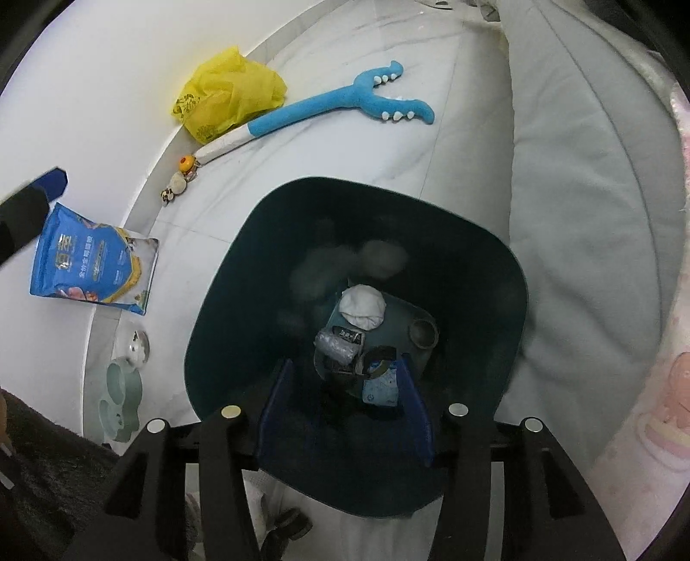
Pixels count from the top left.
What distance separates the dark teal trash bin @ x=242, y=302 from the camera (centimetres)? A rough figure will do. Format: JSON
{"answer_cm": 23}

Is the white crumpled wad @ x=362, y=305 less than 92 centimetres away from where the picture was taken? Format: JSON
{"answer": true}

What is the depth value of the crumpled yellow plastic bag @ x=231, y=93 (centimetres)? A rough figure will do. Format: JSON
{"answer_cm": 50}

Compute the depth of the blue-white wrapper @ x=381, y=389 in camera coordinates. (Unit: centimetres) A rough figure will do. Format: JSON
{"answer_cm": 40}

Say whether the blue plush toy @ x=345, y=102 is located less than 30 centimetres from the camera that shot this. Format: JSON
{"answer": false}

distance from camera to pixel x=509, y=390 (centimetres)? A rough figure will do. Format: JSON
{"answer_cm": 14}

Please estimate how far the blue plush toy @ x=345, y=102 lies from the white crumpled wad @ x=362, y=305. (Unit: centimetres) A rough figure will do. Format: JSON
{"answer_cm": 51}

